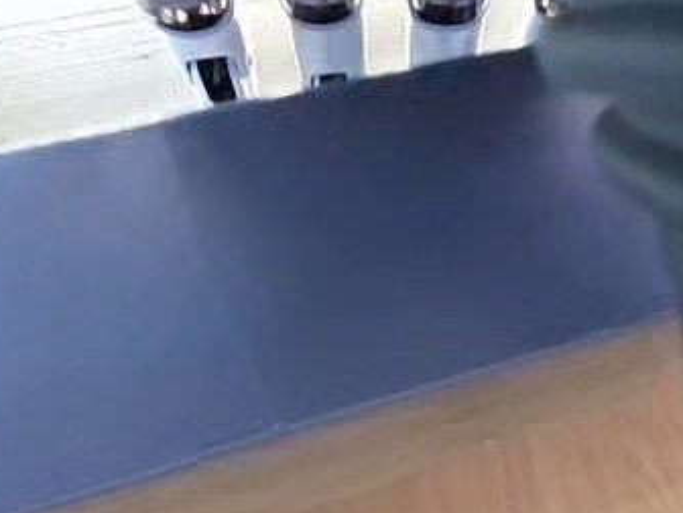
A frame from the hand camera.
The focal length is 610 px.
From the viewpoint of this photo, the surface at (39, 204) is 0.09m away.
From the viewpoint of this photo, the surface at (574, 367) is 0.09m away.
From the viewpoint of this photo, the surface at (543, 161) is 0.10m away.
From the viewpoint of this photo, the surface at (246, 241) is 0.10m away.
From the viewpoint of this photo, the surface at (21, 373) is 0.09m away.
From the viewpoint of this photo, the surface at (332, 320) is 0.09m away.
